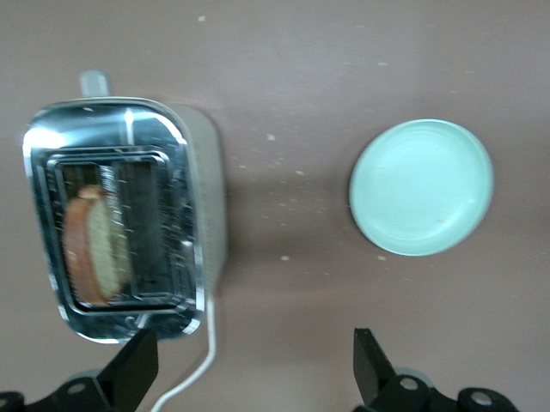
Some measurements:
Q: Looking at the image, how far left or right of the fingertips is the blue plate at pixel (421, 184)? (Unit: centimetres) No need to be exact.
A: 22 centimetres to the right.
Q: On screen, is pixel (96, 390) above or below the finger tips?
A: Below.
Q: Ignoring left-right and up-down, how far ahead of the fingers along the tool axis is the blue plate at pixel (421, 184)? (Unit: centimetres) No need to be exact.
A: 33 centimetres.
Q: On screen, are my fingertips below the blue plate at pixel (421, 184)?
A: Yes.
